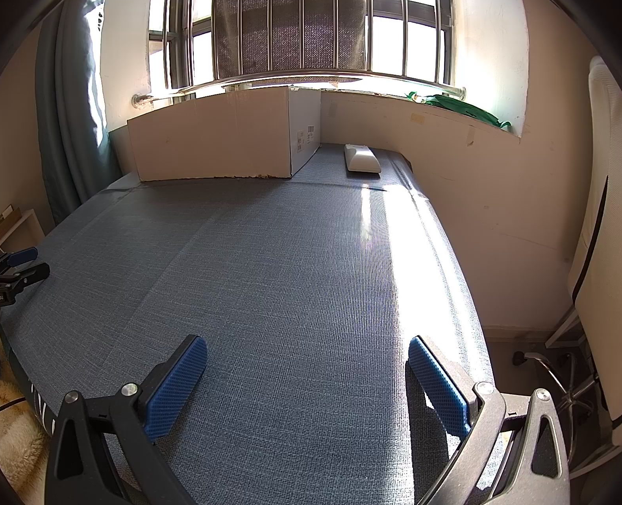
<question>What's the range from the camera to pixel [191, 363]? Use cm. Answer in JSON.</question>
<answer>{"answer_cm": 8.9}</answer>
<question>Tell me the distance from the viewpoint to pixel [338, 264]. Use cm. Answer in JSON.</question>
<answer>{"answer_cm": 16.8}</answer>
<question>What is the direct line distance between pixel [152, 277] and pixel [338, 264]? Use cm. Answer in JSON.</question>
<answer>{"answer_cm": 14.0}</answer>
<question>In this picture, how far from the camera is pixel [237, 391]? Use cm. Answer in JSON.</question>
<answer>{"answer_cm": 9.5}</answer>
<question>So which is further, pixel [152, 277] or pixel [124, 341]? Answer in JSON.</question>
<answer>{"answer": "pixel [152, 277]"}</answer>
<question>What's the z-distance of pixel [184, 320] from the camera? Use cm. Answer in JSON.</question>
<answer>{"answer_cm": 12.6}</answer>
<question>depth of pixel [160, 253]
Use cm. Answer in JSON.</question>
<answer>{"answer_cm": 17.7}</answer>
